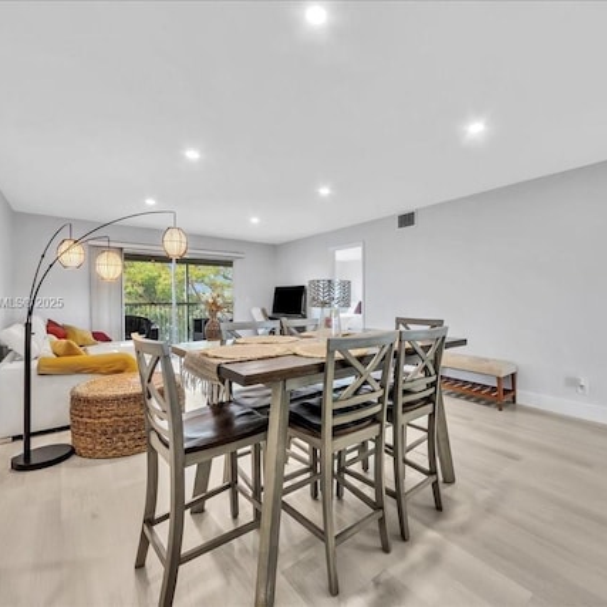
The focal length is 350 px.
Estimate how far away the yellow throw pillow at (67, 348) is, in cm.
318.9
